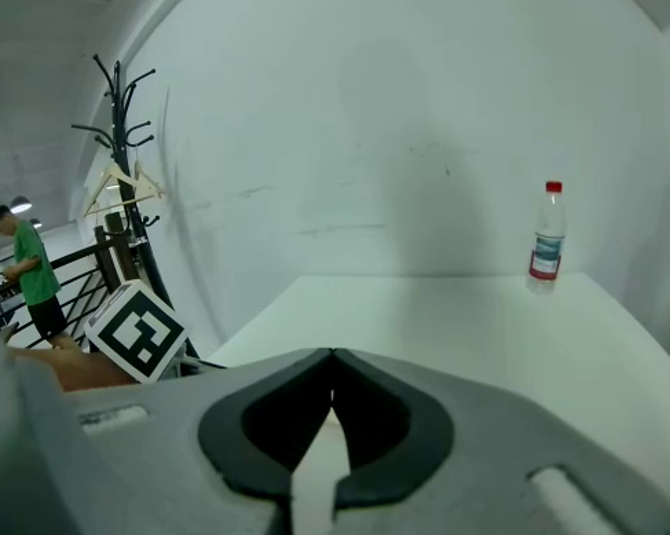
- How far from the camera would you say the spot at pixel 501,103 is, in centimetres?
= 29.9
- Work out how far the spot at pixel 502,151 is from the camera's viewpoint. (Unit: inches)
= 13.5
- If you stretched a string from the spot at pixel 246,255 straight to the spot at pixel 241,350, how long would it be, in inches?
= 17.6
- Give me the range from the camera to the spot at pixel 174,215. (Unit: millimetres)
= 881
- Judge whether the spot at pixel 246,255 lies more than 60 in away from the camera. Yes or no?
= No
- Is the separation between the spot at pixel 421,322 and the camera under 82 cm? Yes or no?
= Yes
